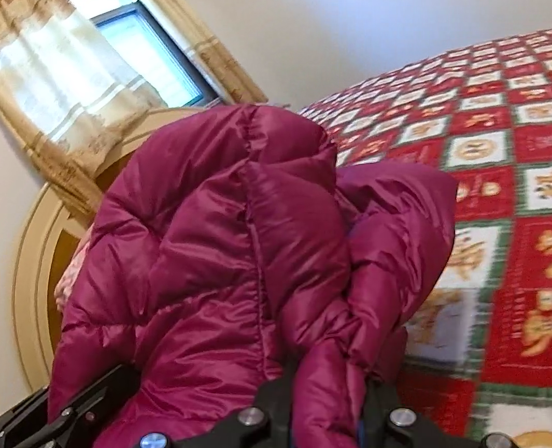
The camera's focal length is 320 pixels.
<question>Tell me if the spot at [399, 24] is nearer to the camera than 3000mm.</question>
<answer>Yep</answer>
<question>Is the gap between the camera and the spot at [404, 285] smaller than 70mm?</question>
<answer>Nope</answer>
<question>What depth does the camera see the spot at [220, 273] at in millimetres? Answer in a sentence.</question>
<answer>Along the camera's viewing axis, the spot at [220, 273] is 131mm out.</answer>
<question>Relative to the camera, is the spot at [127, 394] nearer than the spot at [94, 132]?</question>
<answer>Yep</answer>
<question>depth from camera for the spot at [168, 298]
I need it in millimetres. Tell me briefly.</question>
<answer>The spot at [168, 298] appears at a camera distance of 138mm.</answer>
<question>Estimate the distance between the camera and the spot at [296, 45]. I need it in millimetres. Answer in a sentence.</question>
<answer>The distance from the camera to the spot at [296, 45] is 2063mm.</answer>
<question>Determine the distance from the spot at [296, 45] to the spot at [399, 24]. I need it in millimetres. Answer in a sentence.</question>
<answer>Measured point to point, the spot at [296, 45] and the spot at [399, 24] are 742mm apart.</answer>
